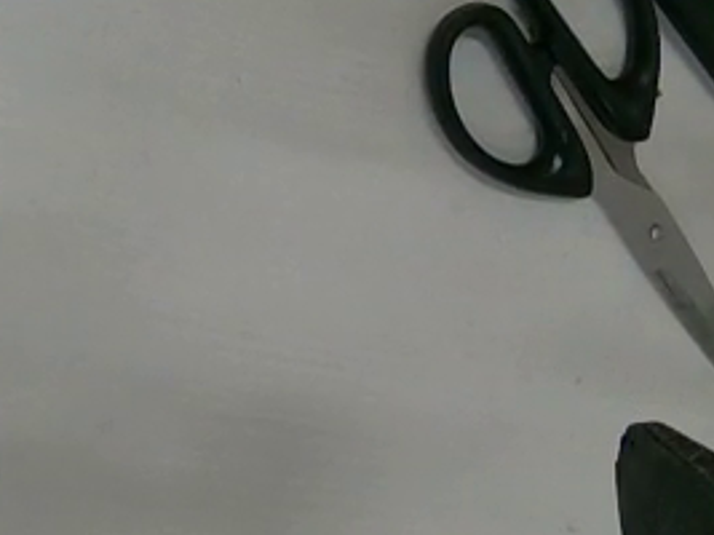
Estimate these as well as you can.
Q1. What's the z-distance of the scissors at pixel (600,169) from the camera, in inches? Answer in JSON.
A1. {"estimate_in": 11.0}

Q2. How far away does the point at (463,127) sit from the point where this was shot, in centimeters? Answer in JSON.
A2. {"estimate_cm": 26.1}

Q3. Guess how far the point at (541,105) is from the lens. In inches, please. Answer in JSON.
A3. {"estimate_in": 10.5}

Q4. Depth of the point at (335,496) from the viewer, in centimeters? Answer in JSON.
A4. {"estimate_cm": 27.7}

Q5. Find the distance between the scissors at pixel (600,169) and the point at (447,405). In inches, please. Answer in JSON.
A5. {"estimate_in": 2.9}

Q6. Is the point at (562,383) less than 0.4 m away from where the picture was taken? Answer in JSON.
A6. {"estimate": true}

